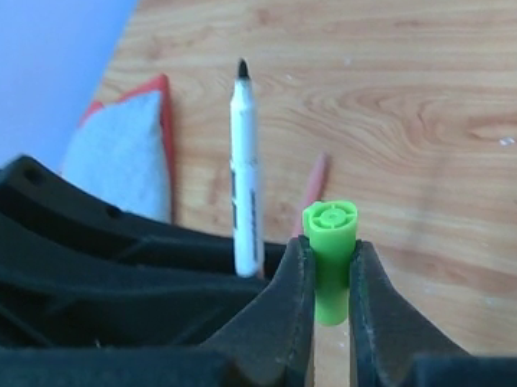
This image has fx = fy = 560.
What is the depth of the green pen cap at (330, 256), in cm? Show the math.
True size ≈ 3.1 cm
Edge pixels: (330, 202), (330, 324)
Apparent size = 324 - 202 = 122 px
Distance = focal length × true size / apparent size = 560 × 3.1 / 122 = 14.2 cm
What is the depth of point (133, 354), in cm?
3.4
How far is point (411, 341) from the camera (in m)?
0.08
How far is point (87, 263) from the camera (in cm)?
18.9
